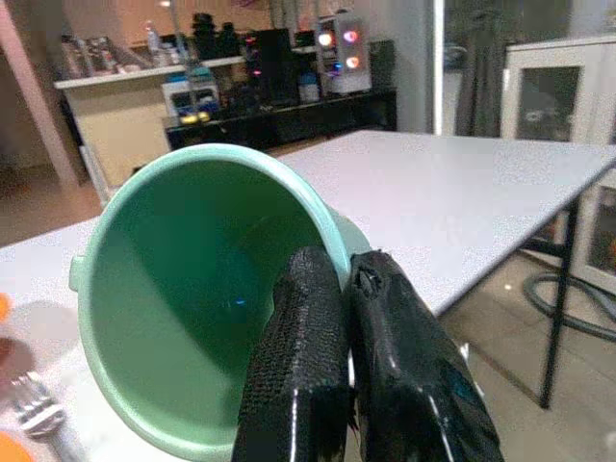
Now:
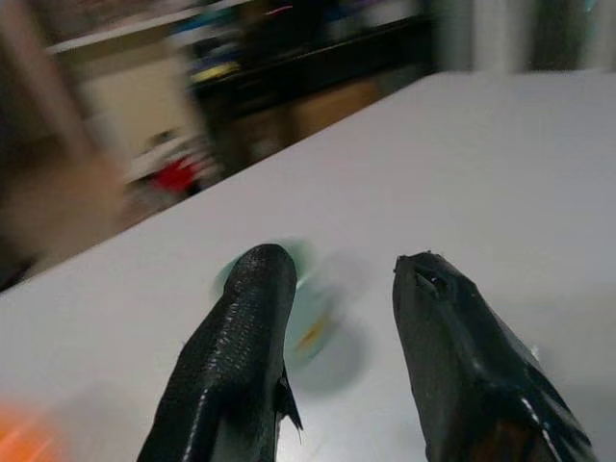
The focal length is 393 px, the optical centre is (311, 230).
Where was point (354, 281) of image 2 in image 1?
hidden
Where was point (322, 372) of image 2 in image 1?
hidden
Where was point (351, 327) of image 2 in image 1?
hidden
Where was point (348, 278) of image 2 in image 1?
hidden
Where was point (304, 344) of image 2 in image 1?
hidden
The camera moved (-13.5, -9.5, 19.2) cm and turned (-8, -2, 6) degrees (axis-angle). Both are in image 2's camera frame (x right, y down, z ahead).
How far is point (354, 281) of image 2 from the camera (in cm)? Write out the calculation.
In image 1: hidden, so can't triangulate
Depth ≈ 38.0 cm
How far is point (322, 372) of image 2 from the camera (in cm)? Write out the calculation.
In image 1: hidden, so can't triangulate
Depth ≈ 30.9 cm
